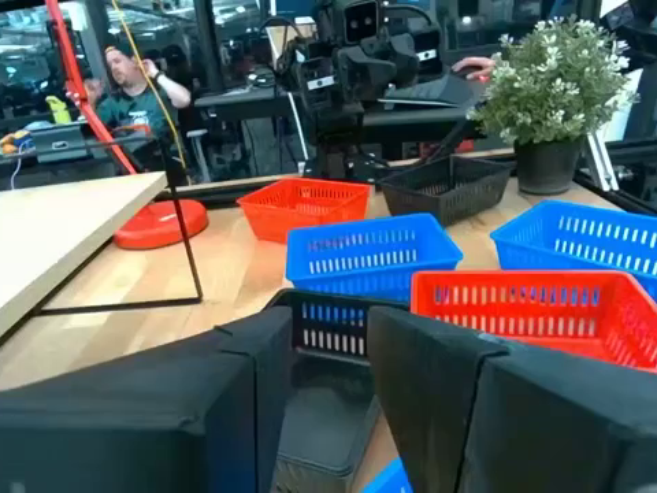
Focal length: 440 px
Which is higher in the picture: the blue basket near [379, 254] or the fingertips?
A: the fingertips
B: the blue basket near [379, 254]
B
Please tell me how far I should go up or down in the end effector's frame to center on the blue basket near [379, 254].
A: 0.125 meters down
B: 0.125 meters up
A
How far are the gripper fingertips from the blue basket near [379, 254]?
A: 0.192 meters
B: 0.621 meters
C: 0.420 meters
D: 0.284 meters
C
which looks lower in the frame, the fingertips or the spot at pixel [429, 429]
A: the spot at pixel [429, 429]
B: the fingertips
A
